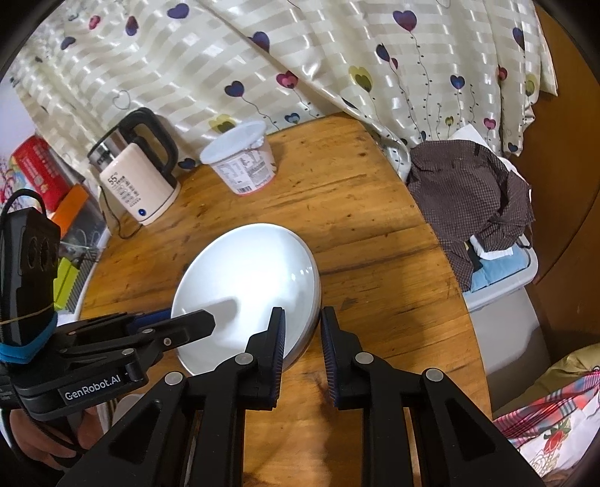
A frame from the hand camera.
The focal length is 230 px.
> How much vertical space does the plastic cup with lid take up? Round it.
0.09 metres
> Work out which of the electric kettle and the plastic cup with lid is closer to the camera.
the plastic cup with lid
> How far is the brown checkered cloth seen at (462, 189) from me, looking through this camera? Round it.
0.42 metres
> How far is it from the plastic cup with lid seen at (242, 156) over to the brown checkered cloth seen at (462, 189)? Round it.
0.48 metres
